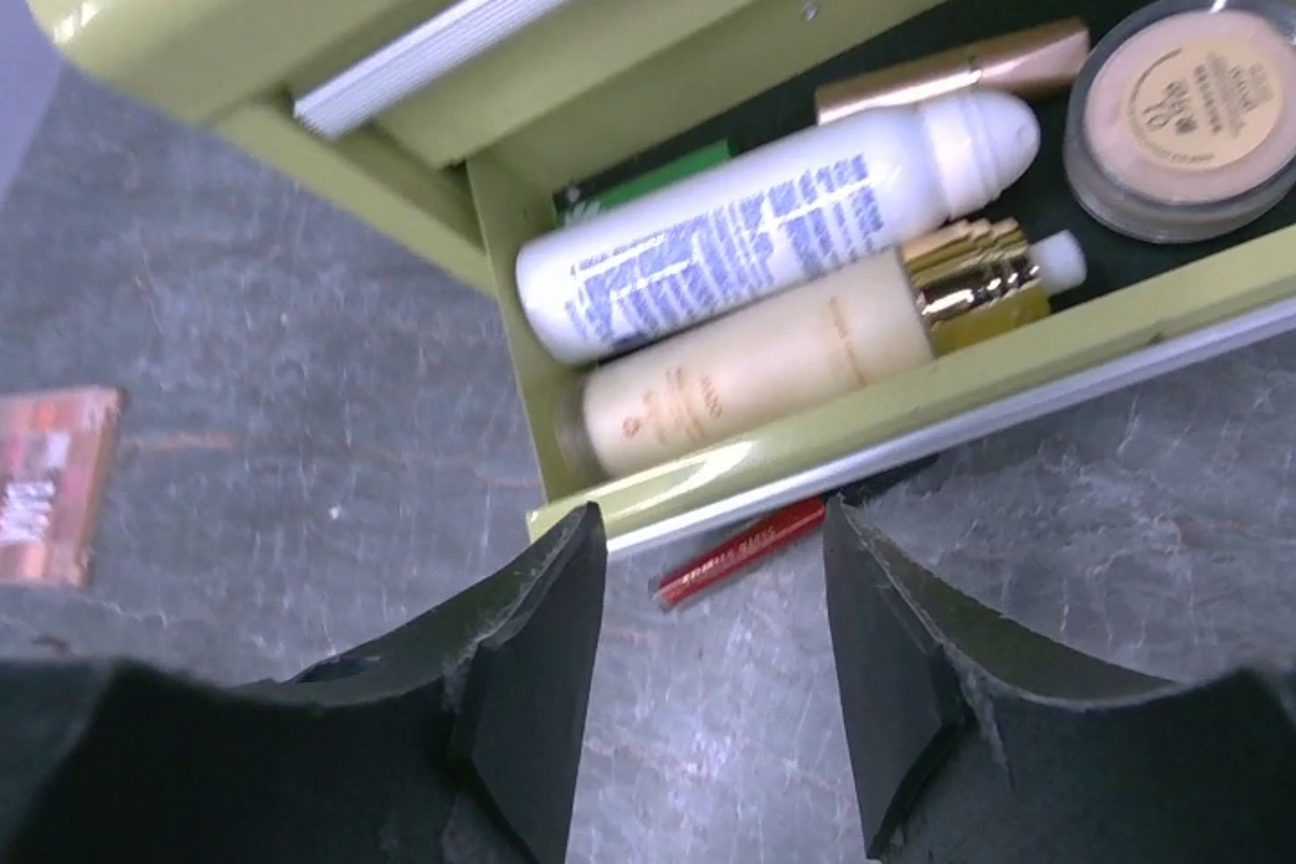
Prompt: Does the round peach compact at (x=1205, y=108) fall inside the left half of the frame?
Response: No

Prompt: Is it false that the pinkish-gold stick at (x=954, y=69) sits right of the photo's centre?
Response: No

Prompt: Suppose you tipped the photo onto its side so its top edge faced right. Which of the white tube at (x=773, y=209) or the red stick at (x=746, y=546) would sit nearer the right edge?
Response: The white tube

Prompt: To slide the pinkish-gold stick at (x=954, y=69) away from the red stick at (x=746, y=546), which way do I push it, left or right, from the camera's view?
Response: Right

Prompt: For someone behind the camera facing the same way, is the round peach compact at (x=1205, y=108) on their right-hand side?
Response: Yes

